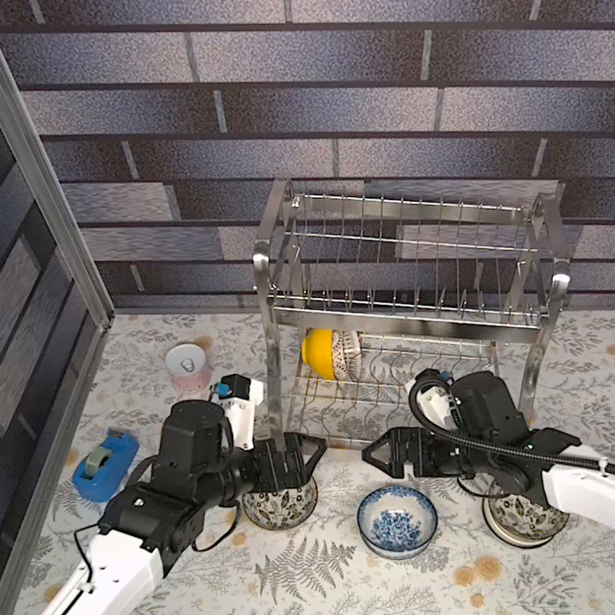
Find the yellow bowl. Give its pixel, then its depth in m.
(318, 347), 1.028 m
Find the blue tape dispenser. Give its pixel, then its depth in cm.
(108, 465), 96.0 cm
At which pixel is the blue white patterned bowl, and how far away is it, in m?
(395, 523), 0.905 m
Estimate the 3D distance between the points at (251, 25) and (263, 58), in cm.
4.8
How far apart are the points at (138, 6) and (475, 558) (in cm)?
95.0
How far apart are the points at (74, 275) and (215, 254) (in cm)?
28.5
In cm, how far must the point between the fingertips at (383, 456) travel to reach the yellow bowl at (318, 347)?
26.3
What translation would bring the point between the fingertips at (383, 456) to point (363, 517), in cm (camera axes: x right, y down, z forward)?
-2.9, 9.9, 3.3
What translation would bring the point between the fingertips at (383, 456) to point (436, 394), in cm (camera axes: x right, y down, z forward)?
6.9, -9.3, -5.6
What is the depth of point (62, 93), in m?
0.918
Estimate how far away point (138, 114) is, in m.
0.946
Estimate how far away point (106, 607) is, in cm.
48.6
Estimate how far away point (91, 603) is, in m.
0.483
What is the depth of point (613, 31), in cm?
86.1
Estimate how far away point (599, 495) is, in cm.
56.1
